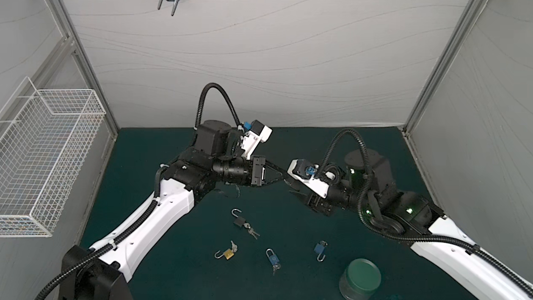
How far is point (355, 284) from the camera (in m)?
0.753
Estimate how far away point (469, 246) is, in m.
0.452
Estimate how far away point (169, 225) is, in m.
0.530
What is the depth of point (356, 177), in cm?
52.8
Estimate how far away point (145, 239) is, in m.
0.474
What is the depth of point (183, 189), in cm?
54.4
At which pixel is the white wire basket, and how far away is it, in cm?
(20, 174), 69.9 cm
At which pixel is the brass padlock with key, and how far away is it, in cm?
(230, 253), 90.6 cm
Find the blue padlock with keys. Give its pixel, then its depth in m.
(274, 260), 0.894 m
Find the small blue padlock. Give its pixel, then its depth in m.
(319, 248), 0.923 m
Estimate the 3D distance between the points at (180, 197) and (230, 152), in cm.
15.9
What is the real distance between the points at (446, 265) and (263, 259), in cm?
51.8
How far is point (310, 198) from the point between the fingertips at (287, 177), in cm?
9.5
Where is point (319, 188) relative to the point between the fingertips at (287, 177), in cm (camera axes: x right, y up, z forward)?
5.4, -1.7, -9.4
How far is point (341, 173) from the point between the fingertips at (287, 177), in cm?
12.4
